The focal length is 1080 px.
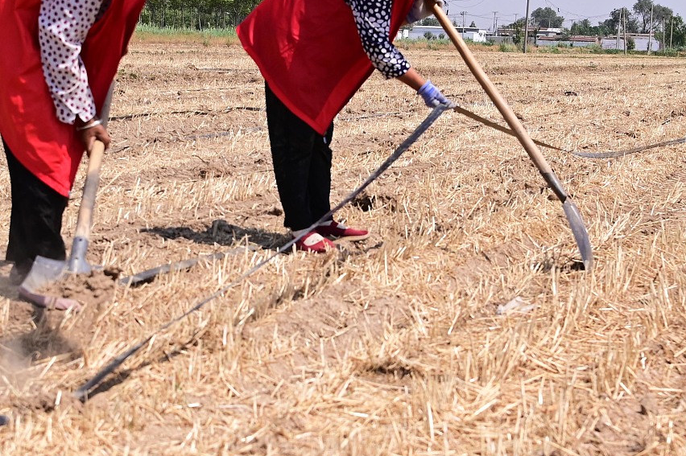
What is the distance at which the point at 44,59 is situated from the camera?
397 cm

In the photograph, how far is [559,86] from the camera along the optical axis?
2086 cm

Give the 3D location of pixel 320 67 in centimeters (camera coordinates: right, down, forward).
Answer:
(-12, -84, 570)

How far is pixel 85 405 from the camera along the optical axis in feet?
10.9

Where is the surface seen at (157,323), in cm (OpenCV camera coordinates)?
(-73, 38, 421)

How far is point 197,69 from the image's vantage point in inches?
780

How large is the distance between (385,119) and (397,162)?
3.43m

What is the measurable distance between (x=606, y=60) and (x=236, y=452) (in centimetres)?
3870

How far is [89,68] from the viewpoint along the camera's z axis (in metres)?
4.32

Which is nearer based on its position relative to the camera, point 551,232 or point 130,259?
point 130,259

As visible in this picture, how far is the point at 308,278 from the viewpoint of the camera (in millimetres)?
5030

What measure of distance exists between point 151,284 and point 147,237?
3.74 ft

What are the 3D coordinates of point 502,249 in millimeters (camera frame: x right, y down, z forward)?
(850, 119, 5871)

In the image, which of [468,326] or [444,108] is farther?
[444,108]

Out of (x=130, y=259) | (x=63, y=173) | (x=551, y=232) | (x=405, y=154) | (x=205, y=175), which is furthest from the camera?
(x=405, y=154)

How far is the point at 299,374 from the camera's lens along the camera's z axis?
3.77 meters

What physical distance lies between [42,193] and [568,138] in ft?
26.6

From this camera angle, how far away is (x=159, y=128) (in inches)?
435

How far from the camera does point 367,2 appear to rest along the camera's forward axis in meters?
5.43

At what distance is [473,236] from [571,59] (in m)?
34.1

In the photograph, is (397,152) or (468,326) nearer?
(468,326)

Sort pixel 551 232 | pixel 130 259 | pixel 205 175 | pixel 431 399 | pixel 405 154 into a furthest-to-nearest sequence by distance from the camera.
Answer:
pixel 405 154
pixel 205 175
pixel 551 232
pixel 130 259
pixel 431 399

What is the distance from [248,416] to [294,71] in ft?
8.85
